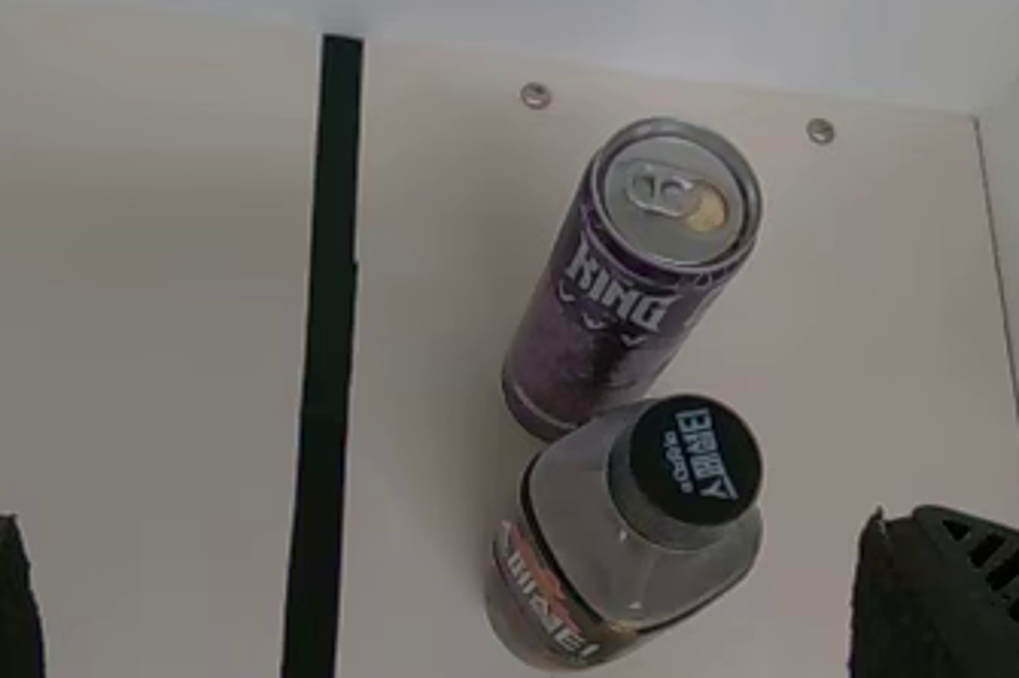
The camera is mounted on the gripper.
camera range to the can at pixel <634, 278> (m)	0.366
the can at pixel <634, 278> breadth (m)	0.054
